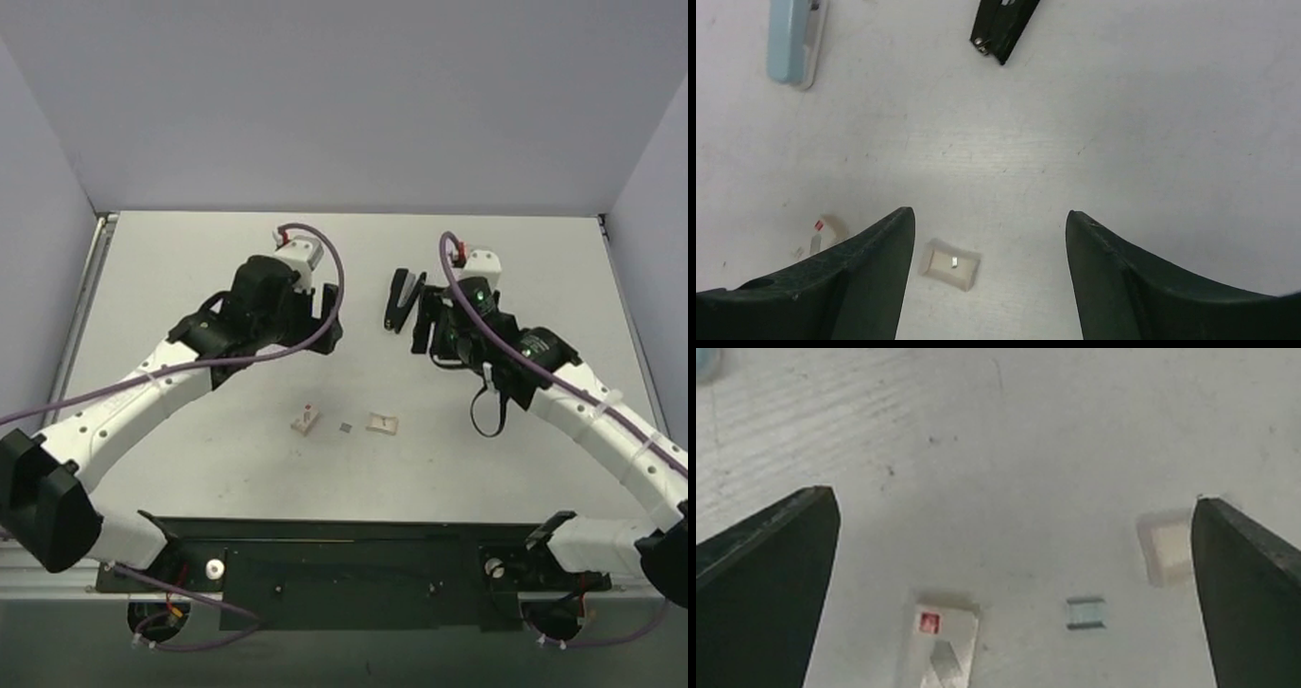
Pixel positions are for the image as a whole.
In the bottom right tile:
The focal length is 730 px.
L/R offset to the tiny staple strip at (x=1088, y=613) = right by 30 mm
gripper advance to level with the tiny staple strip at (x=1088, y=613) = 74 mm
